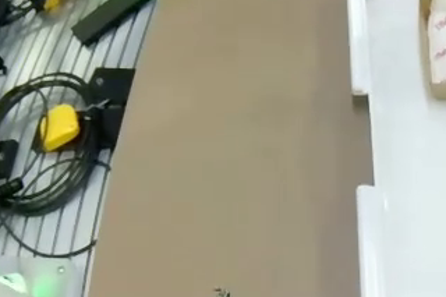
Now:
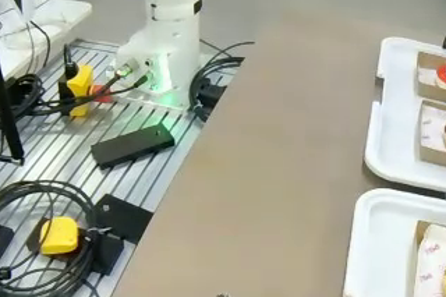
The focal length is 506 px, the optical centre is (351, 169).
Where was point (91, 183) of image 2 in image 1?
[80, 63]
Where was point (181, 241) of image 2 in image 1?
[170, 84]
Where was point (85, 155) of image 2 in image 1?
[69, 39]
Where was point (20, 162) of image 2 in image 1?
[4, 73]
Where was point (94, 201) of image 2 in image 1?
[87, 80]
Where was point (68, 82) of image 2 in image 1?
out of view
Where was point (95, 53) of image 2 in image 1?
out of view
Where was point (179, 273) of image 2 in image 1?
[174, 118]
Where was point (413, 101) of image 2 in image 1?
out of view
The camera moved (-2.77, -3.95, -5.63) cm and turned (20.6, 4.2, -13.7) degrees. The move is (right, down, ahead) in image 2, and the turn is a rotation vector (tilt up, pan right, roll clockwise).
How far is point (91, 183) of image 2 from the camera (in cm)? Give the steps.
Same point in image 1: (80, 63)
Lens distortion: too large to triangulate
Depth by eye ≈ 79.3 cm
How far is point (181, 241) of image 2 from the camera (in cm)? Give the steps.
Same point in image 1: (170, 84)
Lens distortion: too large to triangulate
Depth by eye ≈ 55.8 cm
